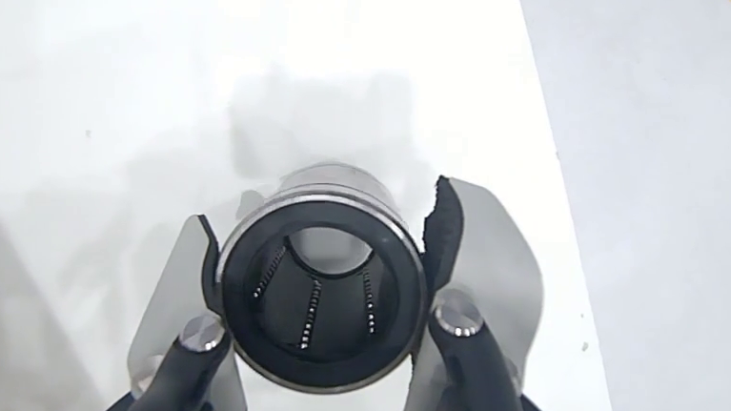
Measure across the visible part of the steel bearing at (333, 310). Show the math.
Physical size ≈ 5.1 cm
Opposite edges: (270, 198), (373, 381)
Size in pixels = √((373 − 270)² + (381 − 198)²) = 210 px
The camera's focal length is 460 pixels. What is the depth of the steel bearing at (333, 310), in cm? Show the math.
Distance = focal length × physical size / size in pixels = 460 × 5.1 / 210 = 11.2 cm
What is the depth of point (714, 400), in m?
0.889
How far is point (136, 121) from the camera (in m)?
0.167
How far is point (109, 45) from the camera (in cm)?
16.1
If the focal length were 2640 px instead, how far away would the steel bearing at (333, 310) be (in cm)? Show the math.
Distance = focal length × physical size / size in pixels = 2640 × 5.1 / 210 = 64.1 cm
